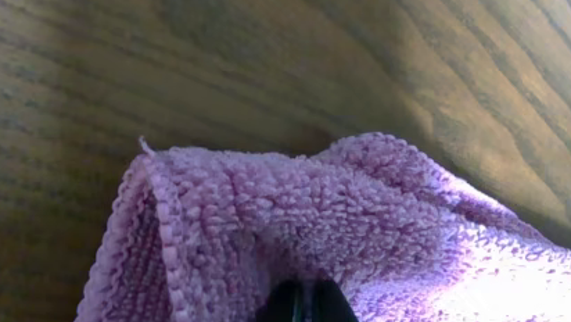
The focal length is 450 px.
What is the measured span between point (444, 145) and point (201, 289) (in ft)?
0.269

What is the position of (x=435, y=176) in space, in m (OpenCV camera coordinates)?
(0.040, 0.004, 0.118)

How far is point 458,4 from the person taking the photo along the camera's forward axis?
0.122 meters

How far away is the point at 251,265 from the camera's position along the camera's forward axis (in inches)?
3.46

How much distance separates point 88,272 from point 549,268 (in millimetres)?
131

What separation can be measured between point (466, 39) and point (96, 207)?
0.106 metres

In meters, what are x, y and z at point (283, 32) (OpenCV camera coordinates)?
(0.000, -0.027, 0.094)

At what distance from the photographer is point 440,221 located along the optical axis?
11.1 cm

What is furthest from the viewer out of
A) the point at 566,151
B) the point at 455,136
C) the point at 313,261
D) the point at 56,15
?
the point at 566,151

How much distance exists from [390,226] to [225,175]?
0.042 metres

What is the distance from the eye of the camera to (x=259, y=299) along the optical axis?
0.090 metres

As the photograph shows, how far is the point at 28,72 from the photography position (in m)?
0.071

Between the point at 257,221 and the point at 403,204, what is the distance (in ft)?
0.127

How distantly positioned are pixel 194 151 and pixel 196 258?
0.020 meters

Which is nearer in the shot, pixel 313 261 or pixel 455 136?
pixel 313 261

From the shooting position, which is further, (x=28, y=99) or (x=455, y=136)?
(x=455, y=136)

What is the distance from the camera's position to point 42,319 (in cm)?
7.9

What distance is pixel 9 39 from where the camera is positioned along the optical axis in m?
0.069

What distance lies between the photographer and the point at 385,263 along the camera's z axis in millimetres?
105

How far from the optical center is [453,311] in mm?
125

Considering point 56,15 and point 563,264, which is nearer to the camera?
point 56,15

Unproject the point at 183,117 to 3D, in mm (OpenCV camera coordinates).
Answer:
(-19, -8, 86)

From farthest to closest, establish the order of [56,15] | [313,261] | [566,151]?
[566,151] → [313,261] → [56,15]
